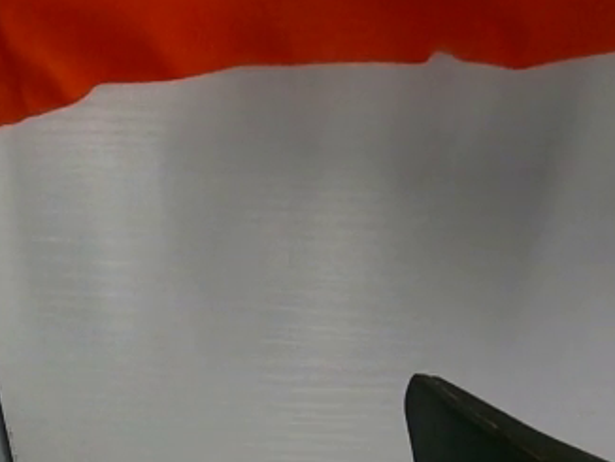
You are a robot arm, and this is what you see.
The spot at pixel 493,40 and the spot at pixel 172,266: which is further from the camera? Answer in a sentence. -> I think the spot at pixel 172,266.
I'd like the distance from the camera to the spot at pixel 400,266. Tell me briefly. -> Roughly 21.2 cm from the viewpoint.
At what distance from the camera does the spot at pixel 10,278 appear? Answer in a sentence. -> The spot at pixel 10,278 sits about 21.7 cm away.
